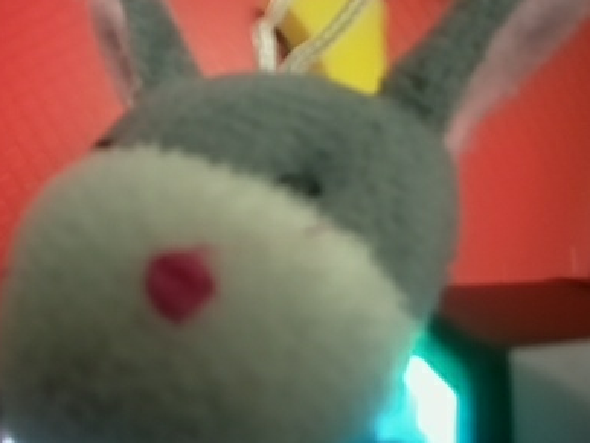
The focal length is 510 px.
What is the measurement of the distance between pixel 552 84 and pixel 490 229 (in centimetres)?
7.8

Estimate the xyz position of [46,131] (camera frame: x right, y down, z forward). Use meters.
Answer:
(-0.101, -0.036, 0.193)

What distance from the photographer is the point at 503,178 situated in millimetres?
248

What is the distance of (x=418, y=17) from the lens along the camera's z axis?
231 mm

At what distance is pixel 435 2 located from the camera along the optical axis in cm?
23.2

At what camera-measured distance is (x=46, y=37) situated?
0.190 meters

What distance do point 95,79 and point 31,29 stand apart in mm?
33

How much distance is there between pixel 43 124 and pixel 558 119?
9.44 inches

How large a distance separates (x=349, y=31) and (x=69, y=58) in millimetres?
115

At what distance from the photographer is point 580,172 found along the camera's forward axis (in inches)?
10.22

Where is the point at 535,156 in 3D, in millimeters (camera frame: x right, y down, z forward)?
(116, -31, 252)

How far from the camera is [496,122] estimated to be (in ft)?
0.803

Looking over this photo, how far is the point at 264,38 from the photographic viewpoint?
0.210m

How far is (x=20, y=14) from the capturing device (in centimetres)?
18.6

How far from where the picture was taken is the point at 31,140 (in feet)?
0.629

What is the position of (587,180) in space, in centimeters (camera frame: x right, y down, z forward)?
(14.6, -2.0, 26.1)
